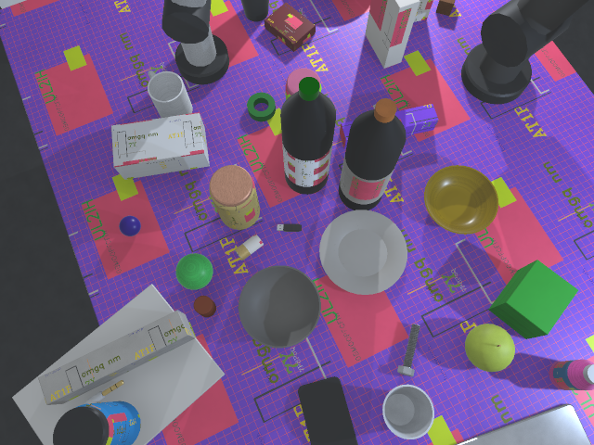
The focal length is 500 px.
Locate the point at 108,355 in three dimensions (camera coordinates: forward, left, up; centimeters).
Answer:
(63.1, 24.0, -16.9)

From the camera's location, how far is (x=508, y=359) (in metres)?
0.824

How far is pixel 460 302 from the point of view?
3.015ft

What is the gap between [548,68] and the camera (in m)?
1.077

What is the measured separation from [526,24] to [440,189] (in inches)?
12.77

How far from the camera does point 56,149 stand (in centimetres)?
102.3

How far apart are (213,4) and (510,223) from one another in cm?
80.7

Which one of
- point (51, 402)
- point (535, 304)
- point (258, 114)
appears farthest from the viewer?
point (258, 114)

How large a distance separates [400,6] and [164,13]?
1.402 ft

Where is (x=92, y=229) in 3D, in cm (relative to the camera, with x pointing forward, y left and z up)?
(96.8, 39.9, -1.4)

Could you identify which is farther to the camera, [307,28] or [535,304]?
[307,28]

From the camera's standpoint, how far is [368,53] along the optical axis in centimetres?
109.2

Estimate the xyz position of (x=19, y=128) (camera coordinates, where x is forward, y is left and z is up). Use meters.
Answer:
(1.855, 1.036, 0.352)

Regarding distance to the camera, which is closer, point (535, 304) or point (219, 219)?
point (535, 304)

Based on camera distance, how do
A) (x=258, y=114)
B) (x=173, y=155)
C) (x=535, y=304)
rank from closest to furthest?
(x=535, y=304), (x=173, y=155), (x=258, y=114)

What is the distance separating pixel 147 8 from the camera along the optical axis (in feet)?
3.718

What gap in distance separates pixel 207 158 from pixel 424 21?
0.581m

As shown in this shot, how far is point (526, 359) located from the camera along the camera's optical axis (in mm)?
887

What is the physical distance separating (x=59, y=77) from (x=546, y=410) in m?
1.164

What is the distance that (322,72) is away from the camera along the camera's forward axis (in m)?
1.077

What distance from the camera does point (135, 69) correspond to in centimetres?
108.3

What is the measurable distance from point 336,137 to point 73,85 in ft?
1.894

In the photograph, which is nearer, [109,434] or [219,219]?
[109,434]
